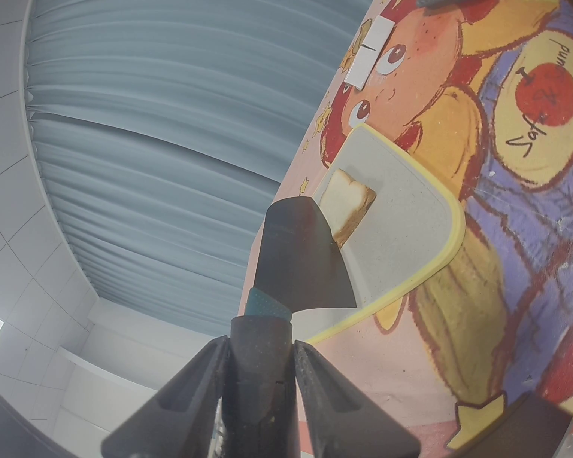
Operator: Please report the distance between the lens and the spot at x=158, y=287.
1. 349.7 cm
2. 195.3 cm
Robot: 2. 195.3 cm
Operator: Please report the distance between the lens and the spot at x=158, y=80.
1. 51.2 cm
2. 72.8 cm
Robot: 2. 72.8 cm
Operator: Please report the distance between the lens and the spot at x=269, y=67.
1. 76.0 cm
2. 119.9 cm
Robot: 1. 76.0 cm
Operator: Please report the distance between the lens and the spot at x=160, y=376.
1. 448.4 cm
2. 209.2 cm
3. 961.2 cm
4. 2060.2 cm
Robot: 2. 209.2 cm
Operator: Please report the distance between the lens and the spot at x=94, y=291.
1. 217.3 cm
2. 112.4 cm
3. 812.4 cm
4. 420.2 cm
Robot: 1. 217.3 cm
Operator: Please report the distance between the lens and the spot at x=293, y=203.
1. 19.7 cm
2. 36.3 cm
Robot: 1. 19.7 cm
